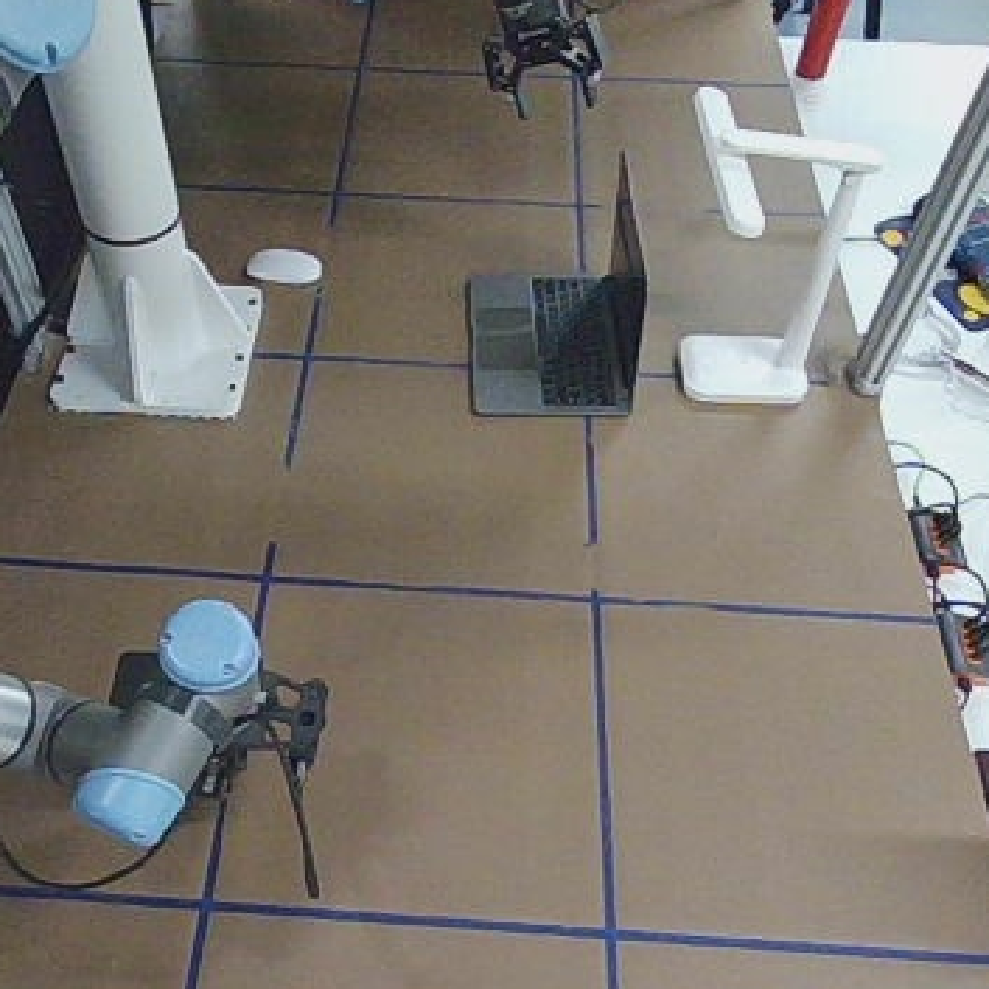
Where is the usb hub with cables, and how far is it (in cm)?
(937, 525), 139.0 cm
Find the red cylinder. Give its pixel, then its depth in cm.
(830, 7), 201.0 cm
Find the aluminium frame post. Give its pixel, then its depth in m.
(948, 231), 1.223 m
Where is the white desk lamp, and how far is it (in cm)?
(774, 368), 144.0 cm
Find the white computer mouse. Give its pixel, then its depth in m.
(267, 264), 1.579 m
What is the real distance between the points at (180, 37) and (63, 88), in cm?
103.8
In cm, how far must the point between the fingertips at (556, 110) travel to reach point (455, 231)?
36.6
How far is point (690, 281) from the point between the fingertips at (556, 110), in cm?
39.4
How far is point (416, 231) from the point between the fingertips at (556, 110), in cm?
39.5
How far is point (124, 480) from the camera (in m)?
1.349
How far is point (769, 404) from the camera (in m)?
1.424
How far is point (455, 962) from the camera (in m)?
0.990
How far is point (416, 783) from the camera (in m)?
1.098
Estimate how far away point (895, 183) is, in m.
1.915
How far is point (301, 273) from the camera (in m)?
1.569
